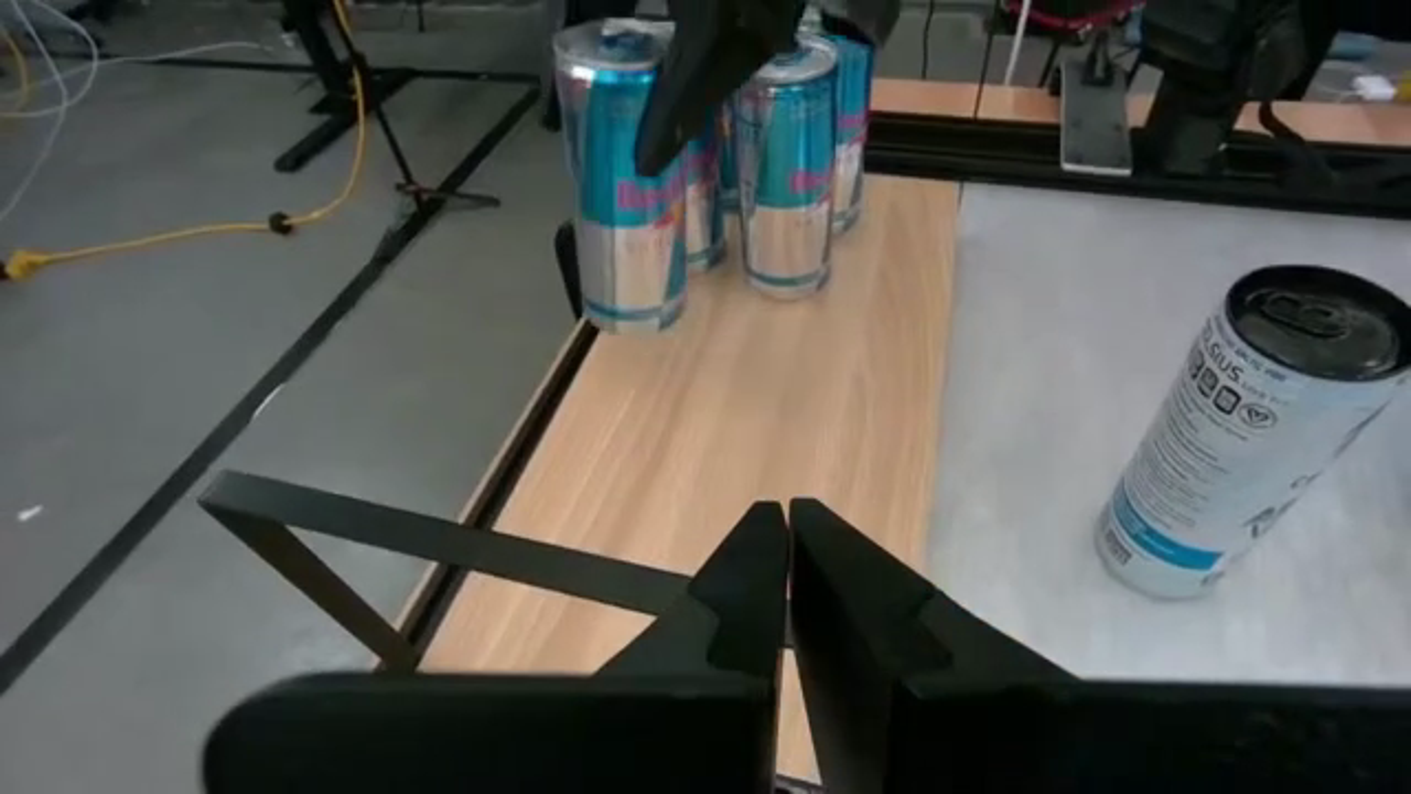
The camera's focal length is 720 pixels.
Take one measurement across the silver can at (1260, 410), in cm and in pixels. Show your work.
Physical span ≈ 15.7 cm
Opposite edges: (1128, 582), (1362, 278)
Span in pixels = √((1362 - 1128)² + (582 - 278)²) = 384 px
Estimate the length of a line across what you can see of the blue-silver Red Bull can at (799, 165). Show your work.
Physical span ≈ 4.8 cm
Opposite edges: (740, 164), (833, 166)
Span in pixels = √((833 - 740)² + (166 - 164)²) = 93 px
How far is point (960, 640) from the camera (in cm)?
6.4
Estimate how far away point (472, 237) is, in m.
2.061
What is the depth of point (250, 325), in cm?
187.9
